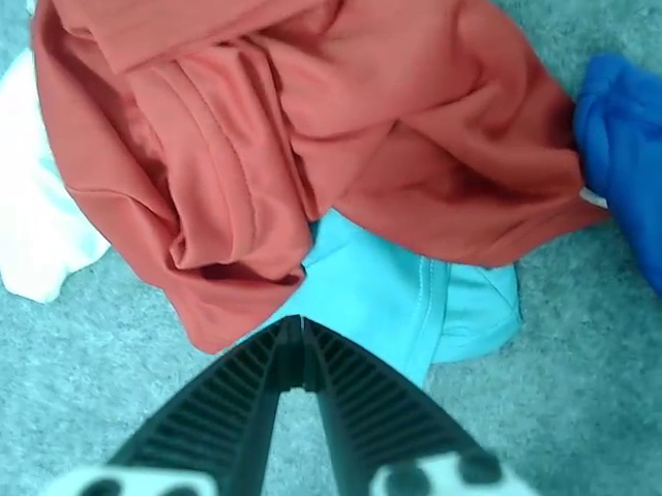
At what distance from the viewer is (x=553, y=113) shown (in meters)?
0.209

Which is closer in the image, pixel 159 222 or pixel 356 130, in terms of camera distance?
pixel 356 130

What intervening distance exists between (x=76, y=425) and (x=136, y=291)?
91 mm

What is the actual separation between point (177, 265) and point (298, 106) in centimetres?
7.6

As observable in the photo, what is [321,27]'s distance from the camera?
17.9cm

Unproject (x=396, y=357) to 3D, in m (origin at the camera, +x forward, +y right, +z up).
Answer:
(0.234, 0.034, -0.054)

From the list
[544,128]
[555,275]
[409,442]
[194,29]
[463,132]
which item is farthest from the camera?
[555,275]

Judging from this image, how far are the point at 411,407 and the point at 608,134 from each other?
0.168 metres

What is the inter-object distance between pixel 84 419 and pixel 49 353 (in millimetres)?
44

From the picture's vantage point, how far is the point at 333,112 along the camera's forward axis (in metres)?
0.164

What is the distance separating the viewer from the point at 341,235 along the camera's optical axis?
0.649ft

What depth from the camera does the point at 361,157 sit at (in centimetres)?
17.3

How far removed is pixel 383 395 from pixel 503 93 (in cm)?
14.1

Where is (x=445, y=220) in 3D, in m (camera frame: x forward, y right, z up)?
(0.193, 0.048, 0.012)

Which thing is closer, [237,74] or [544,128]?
[237,74]

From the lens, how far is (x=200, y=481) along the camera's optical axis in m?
0.073

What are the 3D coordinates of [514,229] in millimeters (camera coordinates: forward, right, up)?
(214, 85, 9)

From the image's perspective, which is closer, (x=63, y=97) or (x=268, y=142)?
(x=268, y=142)

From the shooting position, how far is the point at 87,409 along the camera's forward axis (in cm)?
27.5

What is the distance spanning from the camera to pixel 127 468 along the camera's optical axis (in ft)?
0.249

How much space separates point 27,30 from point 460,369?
0.297 meters

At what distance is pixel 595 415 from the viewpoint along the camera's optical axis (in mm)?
251

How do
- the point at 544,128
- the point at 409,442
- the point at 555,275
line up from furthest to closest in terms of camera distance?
the point at 555,275, the point at 544,128, the point at 409,442
